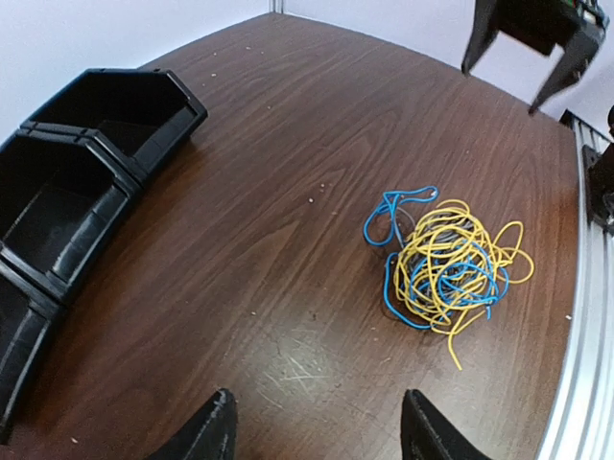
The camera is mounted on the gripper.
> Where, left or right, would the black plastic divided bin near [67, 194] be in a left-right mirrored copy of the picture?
right
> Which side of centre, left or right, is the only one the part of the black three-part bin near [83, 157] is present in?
left
